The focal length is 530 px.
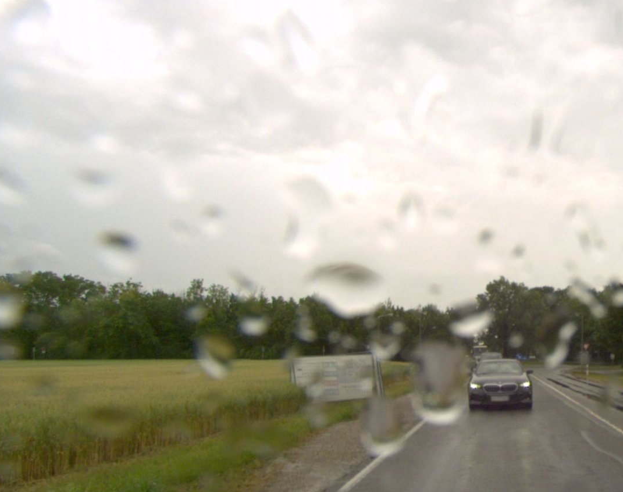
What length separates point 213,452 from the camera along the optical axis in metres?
9.65

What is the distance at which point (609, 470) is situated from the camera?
6108 millimetres

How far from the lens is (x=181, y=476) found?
7.85 meters

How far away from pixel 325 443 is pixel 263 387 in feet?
24.8

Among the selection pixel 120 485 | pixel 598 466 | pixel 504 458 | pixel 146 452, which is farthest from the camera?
pixel 146 452

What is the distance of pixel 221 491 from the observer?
7147 mm

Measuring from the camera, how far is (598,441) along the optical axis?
27.1 feet

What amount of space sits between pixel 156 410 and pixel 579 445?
8802 mm

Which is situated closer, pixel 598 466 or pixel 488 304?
pixel 598 466

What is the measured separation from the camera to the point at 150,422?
1182 cm

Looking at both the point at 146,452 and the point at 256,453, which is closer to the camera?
the point at 256,453

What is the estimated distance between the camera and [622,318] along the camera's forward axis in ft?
134

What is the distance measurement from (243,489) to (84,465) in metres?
4.07

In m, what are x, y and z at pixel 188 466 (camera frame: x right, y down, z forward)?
(-1.85, 3.39, 8.74)

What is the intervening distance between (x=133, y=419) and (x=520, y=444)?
731cm

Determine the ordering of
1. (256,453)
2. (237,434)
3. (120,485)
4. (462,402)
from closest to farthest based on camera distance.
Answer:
1. (120,485)
2. (256,453)
3. (237,434)
4. (462,402)

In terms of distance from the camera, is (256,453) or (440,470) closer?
(440,470)

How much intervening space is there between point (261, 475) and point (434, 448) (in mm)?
2896

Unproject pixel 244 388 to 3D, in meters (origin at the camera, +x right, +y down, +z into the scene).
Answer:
(-2.02, 4.42, 17.63)

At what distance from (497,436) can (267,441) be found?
4461 mm

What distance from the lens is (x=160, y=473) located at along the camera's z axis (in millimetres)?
8696

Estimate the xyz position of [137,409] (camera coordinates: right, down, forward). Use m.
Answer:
(-3.39, 3.37, 12.13)

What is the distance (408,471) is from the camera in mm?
7246
